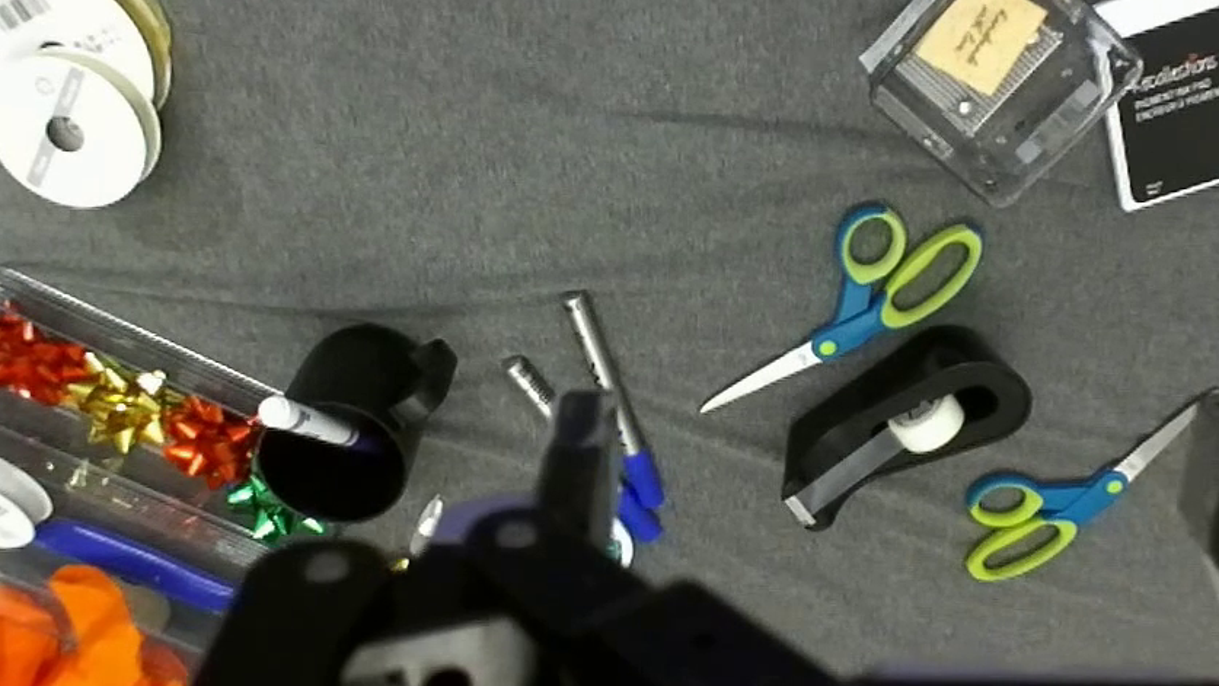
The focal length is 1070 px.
The black tape dispenser located at x=940, y=399 appears at a camera distance of 652 millimeters.
The breadth of the black tape dispenser located at x=940, y=399 is about 67 millimeters.
The longest measurement of the black tape dispenser located at x=940, y=399 is around 154 millimeters.
